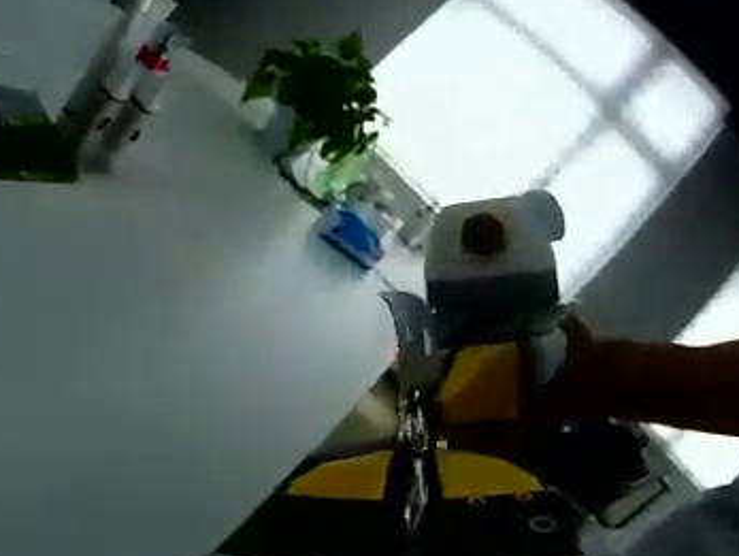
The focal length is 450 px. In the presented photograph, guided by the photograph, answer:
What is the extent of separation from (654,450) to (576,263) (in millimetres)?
1278

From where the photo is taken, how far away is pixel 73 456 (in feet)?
0.634

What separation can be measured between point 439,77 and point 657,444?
2.560m

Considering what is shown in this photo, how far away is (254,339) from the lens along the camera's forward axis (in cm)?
43.2

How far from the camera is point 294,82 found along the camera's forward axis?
108.3 cm

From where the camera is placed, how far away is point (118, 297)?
0.317 metres

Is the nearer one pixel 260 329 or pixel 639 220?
pixel 260 329

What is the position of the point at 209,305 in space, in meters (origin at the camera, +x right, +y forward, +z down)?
(-0.153, 0.415, 0.028)

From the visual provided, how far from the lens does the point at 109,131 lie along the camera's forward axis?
1.274 feet

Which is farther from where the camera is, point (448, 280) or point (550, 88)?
point (550, 88)

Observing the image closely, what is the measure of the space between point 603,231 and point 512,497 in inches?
99.32

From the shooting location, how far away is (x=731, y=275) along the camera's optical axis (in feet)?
6.685

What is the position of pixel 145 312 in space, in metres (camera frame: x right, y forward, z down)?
(-0.181, 0.334, 0.030)

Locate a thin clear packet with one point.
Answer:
(407,412)

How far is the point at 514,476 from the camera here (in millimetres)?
92

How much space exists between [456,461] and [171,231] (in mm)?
433

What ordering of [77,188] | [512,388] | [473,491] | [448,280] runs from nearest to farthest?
1. [473,491]
2. [512,388]
3. [448,280]
4. [77,188]

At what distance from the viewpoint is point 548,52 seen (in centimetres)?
225.5
